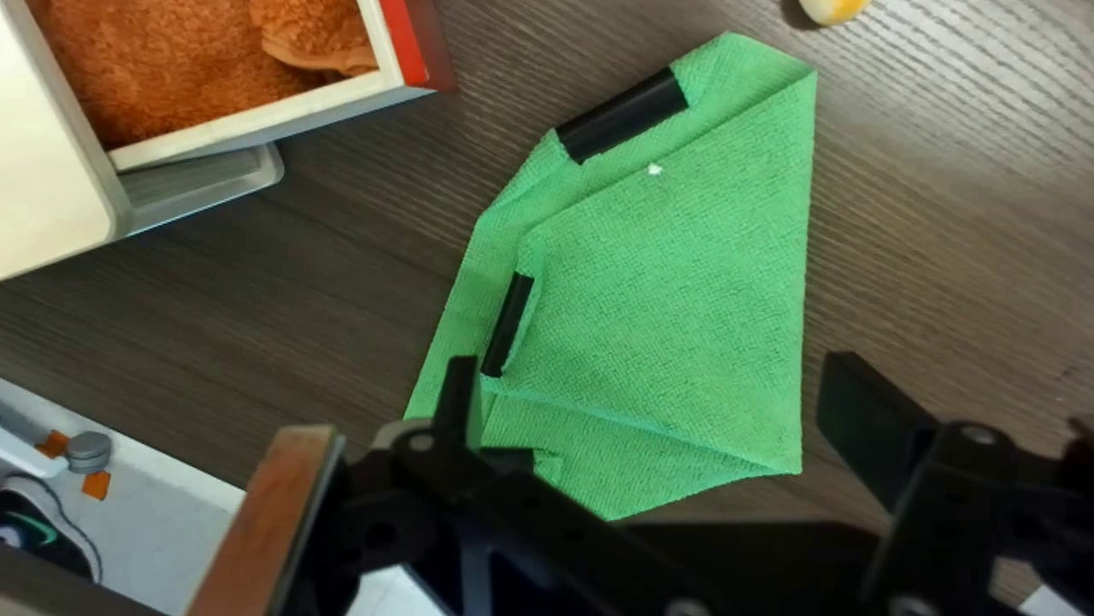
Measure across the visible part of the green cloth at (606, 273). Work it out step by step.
Physical size ≈ 15.4 cm
Edge pixels: (460, 268), (804, 282)
Size in the image = √((804 − 460)² + (282 − 268)²) = 344 px
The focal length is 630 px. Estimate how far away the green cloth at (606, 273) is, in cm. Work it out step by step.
Depth = focal length × physical size ÷ size in the image = 630 × 15.4 ÷ 344 = 28.2 cm
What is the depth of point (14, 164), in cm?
18.2
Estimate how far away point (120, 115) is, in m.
0.20
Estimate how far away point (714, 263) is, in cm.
27.9
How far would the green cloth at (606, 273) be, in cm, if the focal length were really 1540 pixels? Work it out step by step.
Depth = focal length × physical size ÷ size in the image = 1540 × 15.4 ÷ 344 = 68.9 cm
